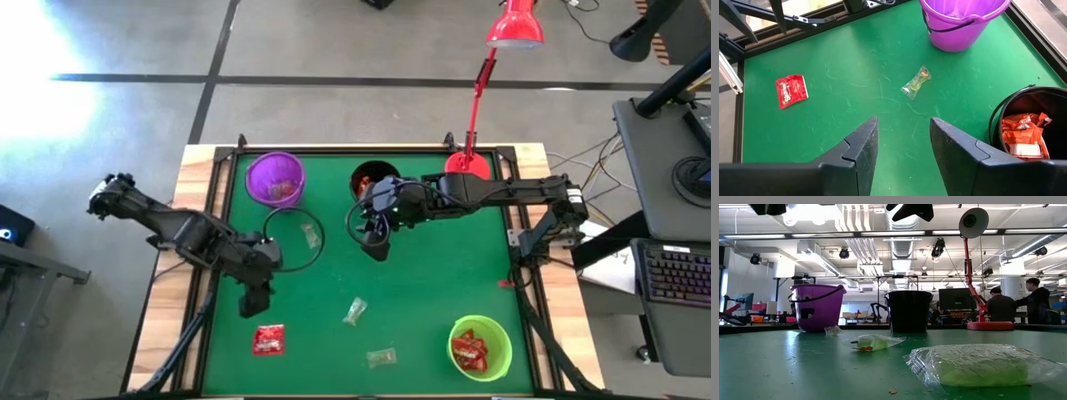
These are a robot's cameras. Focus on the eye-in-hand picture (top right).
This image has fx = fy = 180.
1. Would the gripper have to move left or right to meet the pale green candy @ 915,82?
Right for the pale green candy @ 915,82.
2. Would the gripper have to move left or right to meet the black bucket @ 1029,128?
Right for the black bucket @ 1029,128.
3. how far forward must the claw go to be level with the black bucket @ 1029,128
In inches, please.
The black bucket @ 1029,128: 5.9 inches.
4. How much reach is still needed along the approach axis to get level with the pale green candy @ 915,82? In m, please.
Around 0.299 meters forward.
